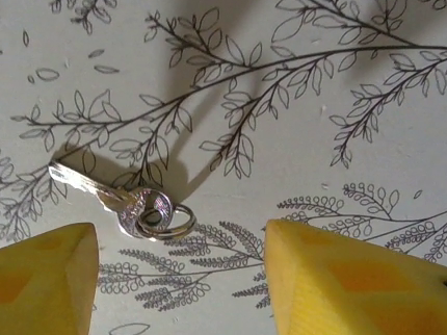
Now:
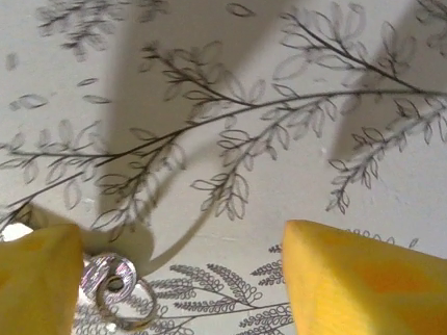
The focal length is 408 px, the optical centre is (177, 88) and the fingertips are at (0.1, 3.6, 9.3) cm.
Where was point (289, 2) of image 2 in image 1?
out of view
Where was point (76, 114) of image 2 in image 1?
[88, 85]
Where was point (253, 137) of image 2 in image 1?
[255, 98]
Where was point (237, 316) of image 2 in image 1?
[250, 271]
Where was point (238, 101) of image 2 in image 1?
[238, 64]
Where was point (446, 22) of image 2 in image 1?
out of view
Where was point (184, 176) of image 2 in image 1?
[192, 138]
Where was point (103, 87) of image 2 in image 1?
[111, 58]
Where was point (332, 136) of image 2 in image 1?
[331, 94]
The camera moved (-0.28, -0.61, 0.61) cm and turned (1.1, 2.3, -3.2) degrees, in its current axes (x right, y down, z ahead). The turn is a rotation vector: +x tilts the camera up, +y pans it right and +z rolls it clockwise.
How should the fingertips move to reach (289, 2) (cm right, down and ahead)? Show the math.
Same point in image 1: out of view, so can't triangulate
Depth by eye: about 9.1 cm
Right of the camera = (x - centre x) * depth / focal length = (289 - 177) * 9.1 / 408 = 2.5 cm
Down from the camera = (y - centre y) * depth / focal length = (2 - 88) * 9.1 / 408 = -1.9 cm
Offset = (right, down, depth) - fingertips = (2.5, -1.9, 9.1) - (0.1, 3.6, 9.3) = (2.4, -5.5, -0.2) cm
Between the fingers? no
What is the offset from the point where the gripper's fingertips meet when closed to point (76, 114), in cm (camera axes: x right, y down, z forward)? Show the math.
Same point in image 1: (88, 85)
Lens distortion: small
With the camera's turn undone = (88, 85) rotated by (-1.1, -2.3, 3.2) degrees = (71, 87)
Shift in y = 87 - 114 = -27 px
Pixels from centre = 87 - 88 = -1 px
Depth = (focal length * move down - pixels from centre * move ahead) / shift = (408 * (-0.61) - (-1) * 0.61) / (-27) = (-248.88 - (-0.61)) / (-27) = -248.27 / (-27) = 9.2 cm
Right of the camera = (x - centre x) * depth / focal length = (76 - 177) * 9.2 / 408 = -2.3 cm
Down from the camera = (y - centre y) * depth / focal length = (114 - 88) * 9.2 / 408 = 0.6 cm
Offset = (right, down, depth) - fingertips = (-2.3, 0.6, 9.2) - (0.1, 3.6, 9.3) = (-2.4, -3.0, -0.1) cm
Between the fingers? no
